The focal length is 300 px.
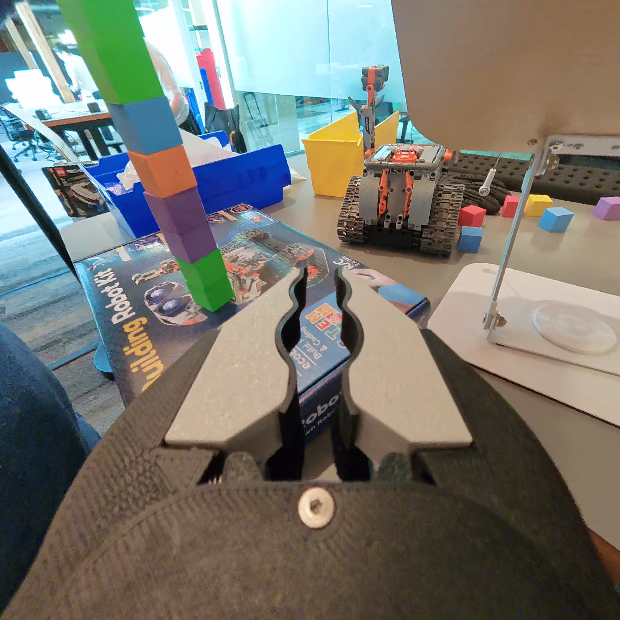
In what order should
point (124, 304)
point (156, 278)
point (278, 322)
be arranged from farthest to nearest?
point (156, 278) → point (124, 304) → point (278, 322)

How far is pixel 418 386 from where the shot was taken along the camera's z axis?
7.5 centimetres

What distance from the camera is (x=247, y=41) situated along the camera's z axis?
3189 mm

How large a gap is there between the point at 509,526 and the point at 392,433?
24 mm

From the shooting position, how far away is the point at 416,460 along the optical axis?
6.2 centimetres

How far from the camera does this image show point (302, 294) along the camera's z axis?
0.128 metres

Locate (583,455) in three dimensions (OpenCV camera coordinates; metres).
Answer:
(0.185, 0.098, 0.200)

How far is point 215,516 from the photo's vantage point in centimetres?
5.0

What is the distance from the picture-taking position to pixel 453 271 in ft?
1.203

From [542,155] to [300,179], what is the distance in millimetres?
521

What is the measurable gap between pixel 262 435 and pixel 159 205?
18.3cm

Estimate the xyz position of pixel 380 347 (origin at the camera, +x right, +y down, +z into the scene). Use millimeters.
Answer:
(21, 11, 87)

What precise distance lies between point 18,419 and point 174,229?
17.9cm

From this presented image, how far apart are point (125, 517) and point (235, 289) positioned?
233 mm

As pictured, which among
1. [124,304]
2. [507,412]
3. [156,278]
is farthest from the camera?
[156,278]

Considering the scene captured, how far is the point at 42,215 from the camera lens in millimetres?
1221

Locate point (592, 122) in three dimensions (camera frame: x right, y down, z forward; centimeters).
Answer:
(19.1, -12.6, 19.2)

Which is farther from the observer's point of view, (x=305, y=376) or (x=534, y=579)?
(x=305, y=376)

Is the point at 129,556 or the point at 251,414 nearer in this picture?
the point at 129,556

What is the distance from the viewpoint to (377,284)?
0.266 metres

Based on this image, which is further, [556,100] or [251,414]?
[556,100]

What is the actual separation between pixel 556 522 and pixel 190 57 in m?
5.877

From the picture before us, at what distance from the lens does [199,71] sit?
4403 mm
